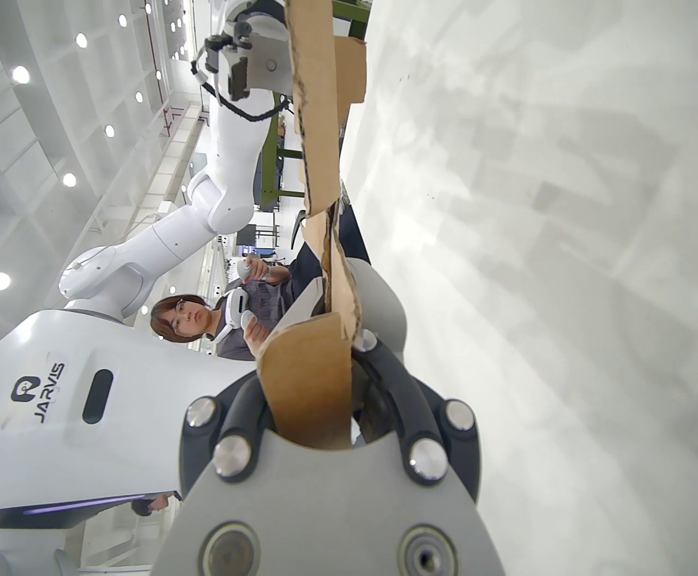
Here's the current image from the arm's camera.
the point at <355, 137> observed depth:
0.49 m
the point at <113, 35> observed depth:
4.32 m
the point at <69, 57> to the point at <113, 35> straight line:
1.30 m
